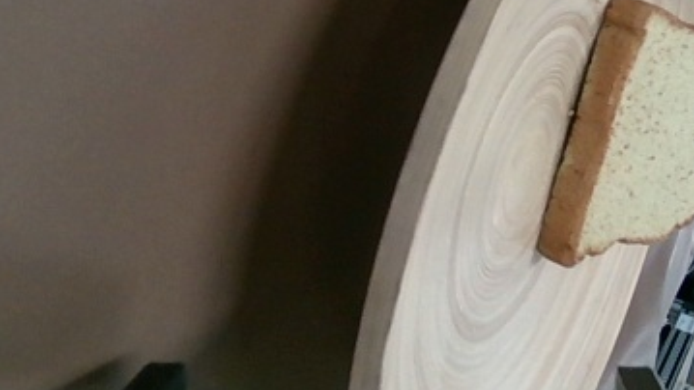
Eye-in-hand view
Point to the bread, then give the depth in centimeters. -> column 658, row 122, 32.0 centimetres
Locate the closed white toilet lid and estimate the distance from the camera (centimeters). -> not visible
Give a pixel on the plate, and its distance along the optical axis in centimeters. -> column 486, row 286, 27.1 centimetres
